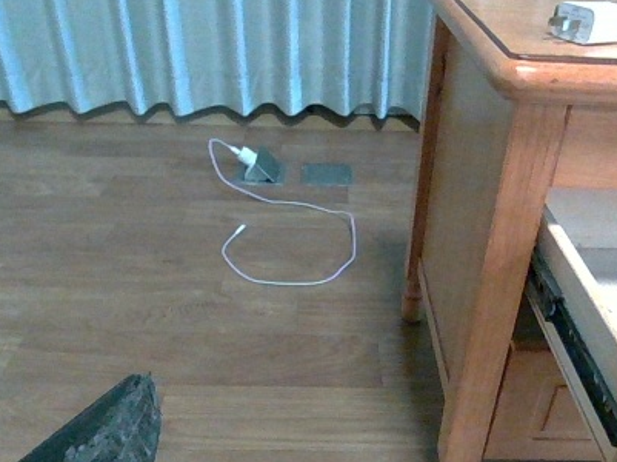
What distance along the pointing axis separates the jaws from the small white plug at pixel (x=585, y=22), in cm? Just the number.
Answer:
36.0
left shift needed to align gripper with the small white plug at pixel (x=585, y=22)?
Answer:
No
